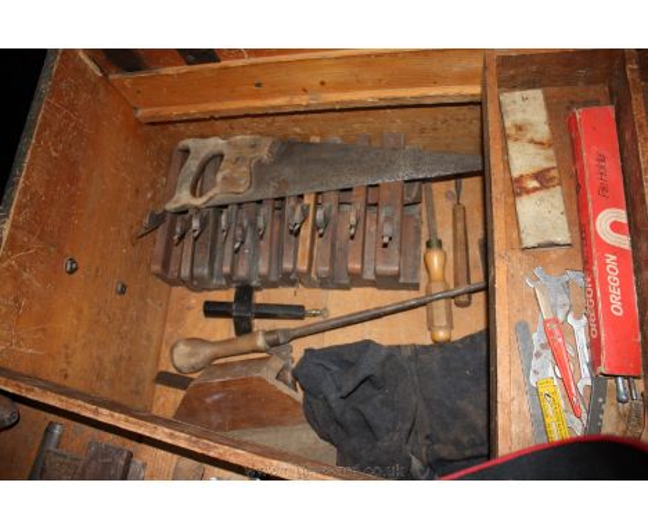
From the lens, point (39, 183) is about 88 centimeters away.
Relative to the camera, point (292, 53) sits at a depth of 89 centimeters.
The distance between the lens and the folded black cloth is 95 centimeters.
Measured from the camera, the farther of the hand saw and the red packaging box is the hand saw.
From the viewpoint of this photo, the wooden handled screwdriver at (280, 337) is 102 centimeters away.
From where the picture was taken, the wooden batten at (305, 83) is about 94 centimeters away.
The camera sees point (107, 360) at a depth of 100 centimeters.
